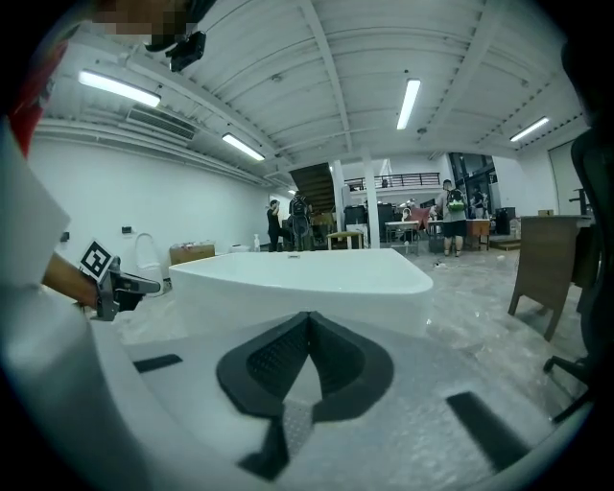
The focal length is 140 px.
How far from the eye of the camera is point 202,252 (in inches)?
85.49

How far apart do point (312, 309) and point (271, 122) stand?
3195 mm

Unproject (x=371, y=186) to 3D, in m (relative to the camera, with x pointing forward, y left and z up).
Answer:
(3.186, -1.511, 1.323)

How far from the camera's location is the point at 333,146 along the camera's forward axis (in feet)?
10.748

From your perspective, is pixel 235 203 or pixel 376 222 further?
pixel 235 203

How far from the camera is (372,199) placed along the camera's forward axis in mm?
3195

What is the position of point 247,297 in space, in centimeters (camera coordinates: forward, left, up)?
(48.1, 22.1, -20.5)

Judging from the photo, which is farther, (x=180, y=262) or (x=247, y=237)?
(x=247, y=237)

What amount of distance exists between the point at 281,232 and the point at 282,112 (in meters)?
2.704

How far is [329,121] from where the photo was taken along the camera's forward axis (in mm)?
2365

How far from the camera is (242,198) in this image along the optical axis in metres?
4.123

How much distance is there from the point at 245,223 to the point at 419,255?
4.812 meters

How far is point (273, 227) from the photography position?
355.5 cm

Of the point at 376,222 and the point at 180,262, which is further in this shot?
the point at 376,222

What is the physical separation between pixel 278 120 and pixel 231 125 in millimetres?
905

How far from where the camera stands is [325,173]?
4302 mm

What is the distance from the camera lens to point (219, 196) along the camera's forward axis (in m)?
3.373
